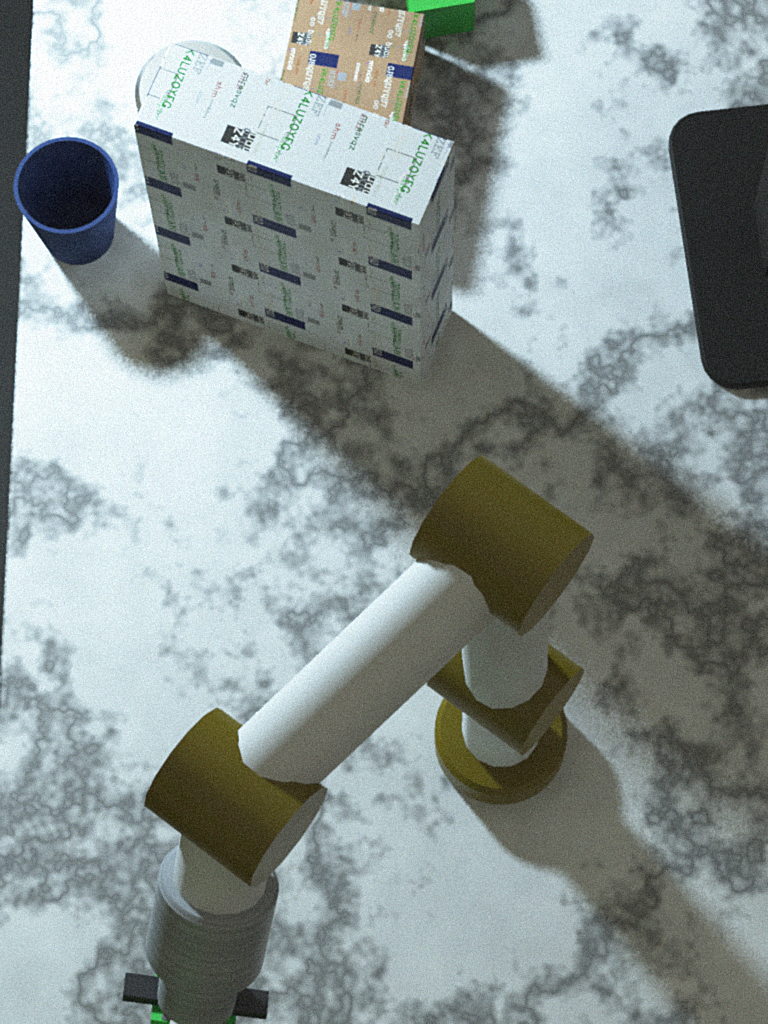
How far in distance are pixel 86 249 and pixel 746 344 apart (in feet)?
1.586

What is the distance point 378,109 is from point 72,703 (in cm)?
48.5

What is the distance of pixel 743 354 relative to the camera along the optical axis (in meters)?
2.334

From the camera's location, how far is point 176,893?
1845 millimetres

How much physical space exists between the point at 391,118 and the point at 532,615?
0.667 m

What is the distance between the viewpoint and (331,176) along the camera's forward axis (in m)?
2.077

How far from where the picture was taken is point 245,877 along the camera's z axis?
1.790 meters

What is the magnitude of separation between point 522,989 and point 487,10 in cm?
74.3

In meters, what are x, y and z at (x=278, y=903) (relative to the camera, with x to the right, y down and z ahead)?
(-0.073, 0.270, 2.221)

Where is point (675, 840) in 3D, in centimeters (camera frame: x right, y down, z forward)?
(20.2, 22.7, 223.1)

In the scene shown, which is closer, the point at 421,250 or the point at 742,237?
the point at 421,250

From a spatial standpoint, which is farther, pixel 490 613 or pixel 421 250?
pixel 421 250

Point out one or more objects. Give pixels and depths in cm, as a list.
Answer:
- cup [69,197]: 238.0 cm

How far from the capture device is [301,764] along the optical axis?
178.3 centimetres

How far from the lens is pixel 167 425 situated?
2.333m

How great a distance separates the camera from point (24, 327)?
7.739 feet

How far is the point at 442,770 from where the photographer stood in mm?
2245

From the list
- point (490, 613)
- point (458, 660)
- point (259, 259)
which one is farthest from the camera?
point (259, 259)
